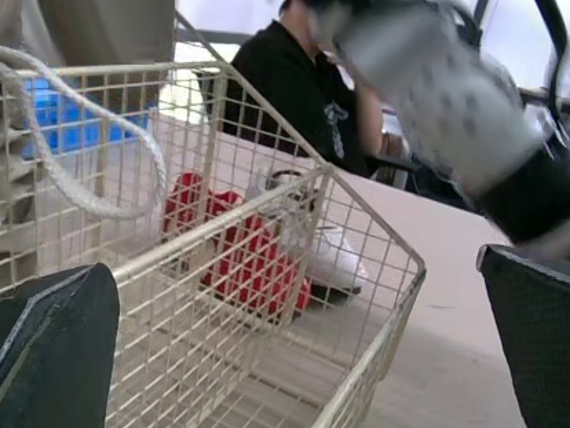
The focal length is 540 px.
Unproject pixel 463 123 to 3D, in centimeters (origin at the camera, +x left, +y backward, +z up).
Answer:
(-7.9, -25.3, 4.1)

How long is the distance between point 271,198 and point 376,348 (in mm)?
80

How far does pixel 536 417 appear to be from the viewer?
0.274 feet

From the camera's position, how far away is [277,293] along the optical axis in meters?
0.369

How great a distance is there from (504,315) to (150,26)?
211 millimetres

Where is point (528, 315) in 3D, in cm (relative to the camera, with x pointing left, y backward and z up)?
(-3.7, -8.7, -1.6)

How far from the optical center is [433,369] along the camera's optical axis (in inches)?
14.36

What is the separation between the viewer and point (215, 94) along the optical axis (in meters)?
0.301

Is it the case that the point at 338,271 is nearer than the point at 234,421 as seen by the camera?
No

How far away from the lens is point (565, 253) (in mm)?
259

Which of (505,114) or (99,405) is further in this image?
(505,114)

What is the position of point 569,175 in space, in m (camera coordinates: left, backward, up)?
(-0.126, -0.254, 0.017)

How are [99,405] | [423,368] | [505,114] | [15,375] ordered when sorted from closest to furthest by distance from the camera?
[15,375] < [99,405] < [505,114] < [423,368]

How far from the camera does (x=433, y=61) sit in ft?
0.817

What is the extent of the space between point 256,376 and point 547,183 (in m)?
0.186

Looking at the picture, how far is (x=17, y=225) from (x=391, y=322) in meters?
0.167

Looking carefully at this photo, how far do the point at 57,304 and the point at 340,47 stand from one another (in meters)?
0.217

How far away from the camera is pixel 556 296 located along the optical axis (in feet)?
0.258

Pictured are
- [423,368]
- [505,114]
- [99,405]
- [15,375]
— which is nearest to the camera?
[15,375]

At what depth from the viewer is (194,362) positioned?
32.0 cm

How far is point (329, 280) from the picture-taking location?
432mm

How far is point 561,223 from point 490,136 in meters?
0.052

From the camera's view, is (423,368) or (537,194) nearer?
(537,194)
